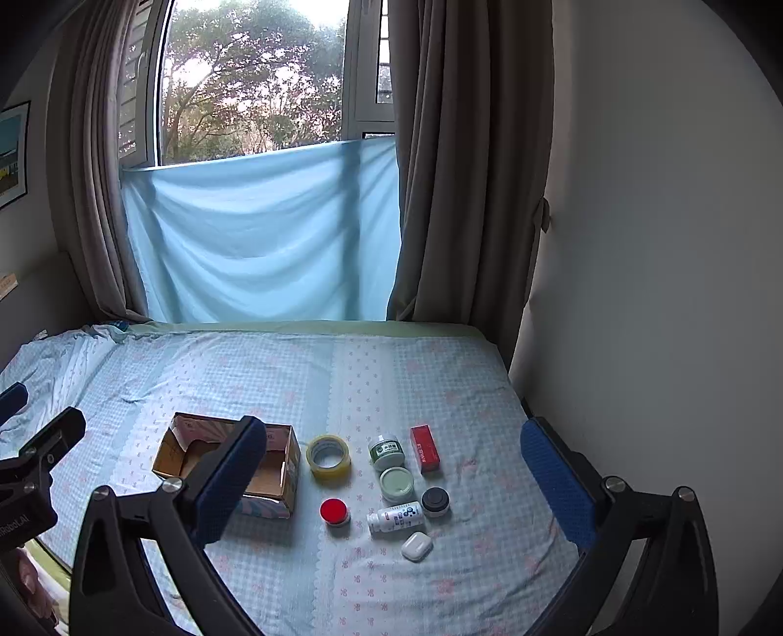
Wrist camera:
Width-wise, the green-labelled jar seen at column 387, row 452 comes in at 7.0 centimetres.
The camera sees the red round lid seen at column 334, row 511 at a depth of 50.1 centimetres.
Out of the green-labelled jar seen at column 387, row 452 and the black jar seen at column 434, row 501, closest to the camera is the black jar.
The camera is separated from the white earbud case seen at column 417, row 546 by 46.1 centimetres.
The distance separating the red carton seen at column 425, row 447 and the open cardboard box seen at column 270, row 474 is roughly 35.4 centimetres.
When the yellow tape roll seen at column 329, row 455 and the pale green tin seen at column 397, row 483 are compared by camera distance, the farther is the yellow tape roll.
